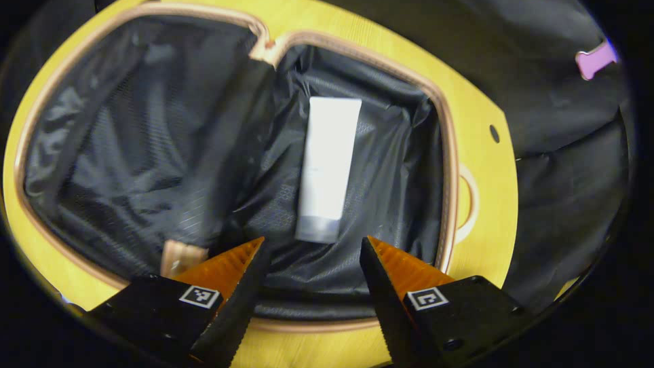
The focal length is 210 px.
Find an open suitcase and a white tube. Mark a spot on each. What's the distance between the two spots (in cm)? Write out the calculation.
Open suitcase: pixel (446, 177), depth ≈ 21.5 cm
White tube: pixel (327, 168), depth ≈ 21.2 cm
Gap in the image plane ≈ 13.6 cm
Depth gap = 21.5 - 21.2 = 0.3 cm
Total distance = √(gap in the image plane² + depth gap²) = √(13.6² + 0.3²) = 13.6 cm
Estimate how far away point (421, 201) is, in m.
0.23
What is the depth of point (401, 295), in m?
0.07
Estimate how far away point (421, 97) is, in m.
0.25
